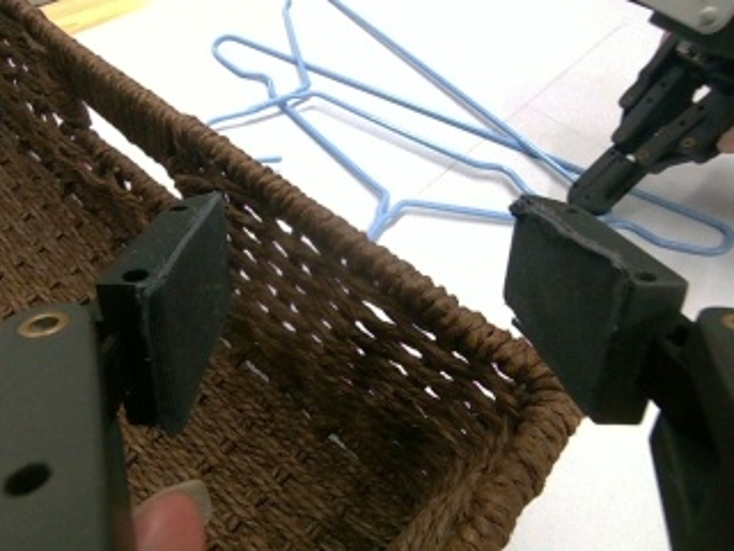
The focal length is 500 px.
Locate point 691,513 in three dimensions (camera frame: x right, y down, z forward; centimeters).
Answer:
(4.2, 3.1, 6.7)

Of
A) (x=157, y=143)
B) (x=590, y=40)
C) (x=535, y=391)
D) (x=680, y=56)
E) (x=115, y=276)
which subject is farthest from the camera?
(x=590, y=40)

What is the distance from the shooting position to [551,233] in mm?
98

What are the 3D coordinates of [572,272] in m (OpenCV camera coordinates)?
(0.037, -0.001, 0.092)

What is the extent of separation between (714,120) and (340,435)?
246mm

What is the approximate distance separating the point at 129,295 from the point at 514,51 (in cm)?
44.8

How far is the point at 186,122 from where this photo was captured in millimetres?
165

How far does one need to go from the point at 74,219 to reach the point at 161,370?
23.4 cm

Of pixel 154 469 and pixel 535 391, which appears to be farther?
pixel 154 469

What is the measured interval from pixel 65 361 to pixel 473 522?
0.078 meters

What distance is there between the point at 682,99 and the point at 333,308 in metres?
0.251

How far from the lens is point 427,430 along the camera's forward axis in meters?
0.161

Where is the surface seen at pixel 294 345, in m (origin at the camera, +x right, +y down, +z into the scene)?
(-0.028, 0.027, 0.188)

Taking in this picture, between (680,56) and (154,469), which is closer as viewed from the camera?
(154,469)

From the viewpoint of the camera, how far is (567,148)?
368 millimetres

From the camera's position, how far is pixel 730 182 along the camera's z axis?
36.8 centimetres

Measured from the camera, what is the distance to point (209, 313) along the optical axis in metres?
0.099

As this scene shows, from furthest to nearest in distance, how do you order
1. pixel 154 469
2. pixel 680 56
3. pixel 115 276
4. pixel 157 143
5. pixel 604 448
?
pixel 680 56 > pixel 604 448 > pixel 154 469 > pixel 157 143 > pixel 115 276

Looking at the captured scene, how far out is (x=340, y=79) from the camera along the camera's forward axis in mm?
381

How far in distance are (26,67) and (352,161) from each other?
0.608 feet

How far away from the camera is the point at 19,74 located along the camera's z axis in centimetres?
23.7

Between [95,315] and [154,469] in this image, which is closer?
[95,315]

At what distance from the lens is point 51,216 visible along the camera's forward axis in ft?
0.873
